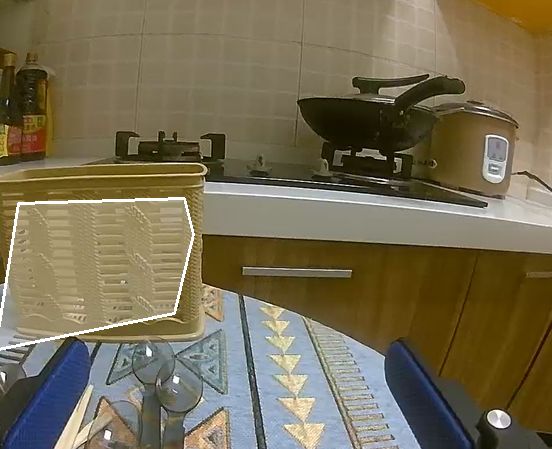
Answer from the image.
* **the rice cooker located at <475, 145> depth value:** 33 inches
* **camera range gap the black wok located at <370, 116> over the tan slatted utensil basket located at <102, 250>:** 15 inches
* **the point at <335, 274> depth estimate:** 18 inches
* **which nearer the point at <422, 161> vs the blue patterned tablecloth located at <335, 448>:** the blue patterned tablecloth located at <335, 448>
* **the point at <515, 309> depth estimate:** 22 inches
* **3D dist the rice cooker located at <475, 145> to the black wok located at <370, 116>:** 16 inches
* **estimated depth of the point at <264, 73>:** 37 inches
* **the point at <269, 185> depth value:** 20 inches
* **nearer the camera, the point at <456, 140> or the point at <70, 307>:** the point at <70, 307>
